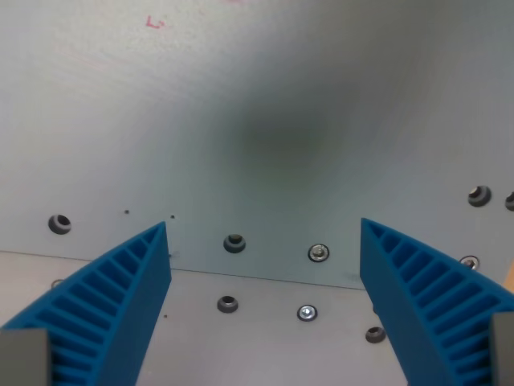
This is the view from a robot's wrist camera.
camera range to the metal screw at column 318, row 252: 41 centimetres
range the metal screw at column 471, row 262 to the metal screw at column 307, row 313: 14 centimetres
